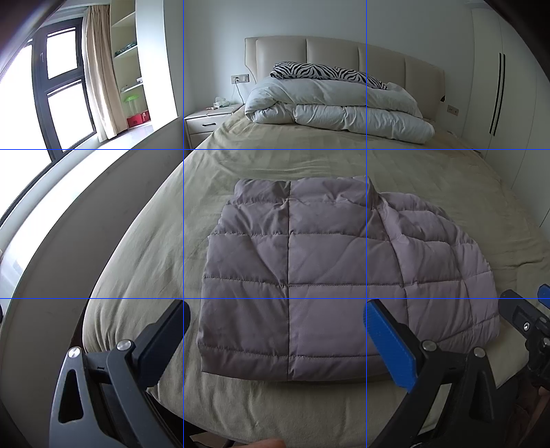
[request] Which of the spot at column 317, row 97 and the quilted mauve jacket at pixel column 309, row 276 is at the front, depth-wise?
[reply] The quilted mauve jacket at pixel column 309, row 276
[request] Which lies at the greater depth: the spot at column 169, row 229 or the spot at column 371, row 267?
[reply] The spot at column 169, row 229
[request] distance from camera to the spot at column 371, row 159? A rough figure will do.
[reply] Approximately 26 inches
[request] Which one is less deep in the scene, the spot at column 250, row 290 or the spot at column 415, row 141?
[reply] The spot at column 250, row 290
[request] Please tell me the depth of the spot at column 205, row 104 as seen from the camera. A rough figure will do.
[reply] Approximately 68 inches
